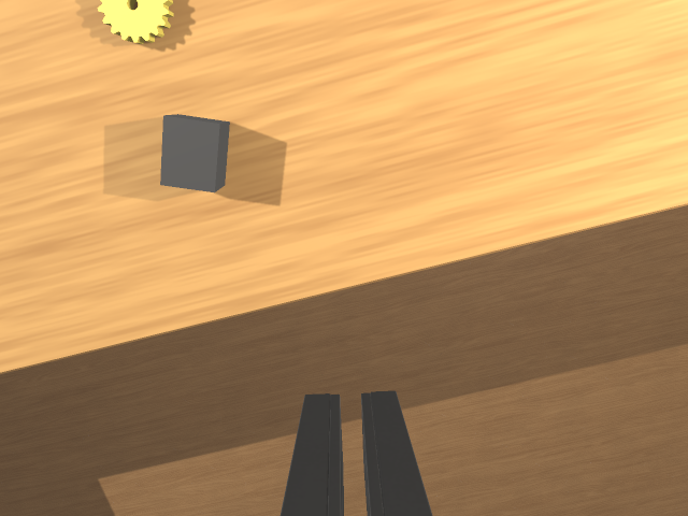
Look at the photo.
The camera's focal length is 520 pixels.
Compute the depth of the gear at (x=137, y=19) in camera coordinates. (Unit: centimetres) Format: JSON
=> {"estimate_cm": 29.5}
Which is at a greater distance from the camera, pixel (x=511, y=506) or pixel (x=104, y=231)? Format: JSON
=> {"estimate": "pixel (x=511, y=506)"}
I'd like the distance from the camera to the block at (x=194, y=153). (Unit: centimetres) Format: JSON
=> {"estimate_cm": 29.9}
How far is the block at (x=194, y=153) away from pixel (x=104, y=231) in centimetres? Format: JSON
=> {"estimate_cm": 9.2}
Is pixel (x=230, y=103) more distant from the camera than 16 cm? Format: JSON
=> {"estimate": true}
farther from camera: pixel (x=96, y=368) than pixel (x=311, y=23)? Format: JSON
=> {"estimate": true}
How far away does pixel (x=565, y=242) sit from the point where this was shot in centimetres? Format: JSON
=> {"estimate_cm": 97.7}
